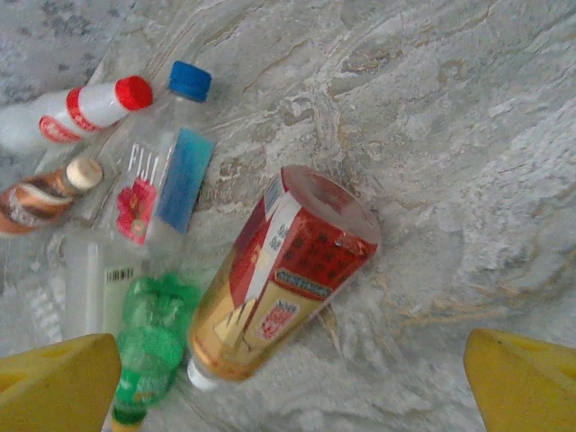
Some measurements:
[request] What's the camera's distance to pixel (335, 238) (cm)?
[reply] 17.8 cm
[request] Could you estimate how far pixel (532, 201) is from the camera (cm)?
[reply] 18.6 cm
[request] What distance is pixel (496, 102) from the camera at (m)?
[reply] 0.193 m
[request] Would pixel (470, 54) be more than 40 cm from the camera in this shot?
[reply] no
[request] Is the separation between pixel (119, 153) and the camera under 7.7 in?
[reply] no
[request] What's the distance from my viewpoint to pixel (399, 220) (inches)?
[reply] 8.8 in
